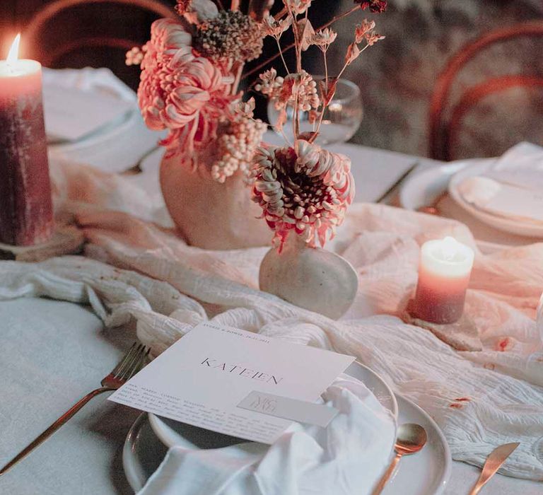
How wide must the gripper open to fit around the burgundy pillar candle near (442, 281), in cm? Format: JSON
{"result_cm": 5.2}

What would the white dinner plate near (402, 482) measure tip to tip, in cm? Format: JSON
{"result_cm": 26.8}

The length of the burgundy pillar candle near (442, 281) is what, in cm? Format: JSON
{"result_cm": 9.1}

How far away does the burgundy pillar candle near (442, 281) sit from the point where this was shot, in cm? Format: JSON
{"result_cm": 111.5}

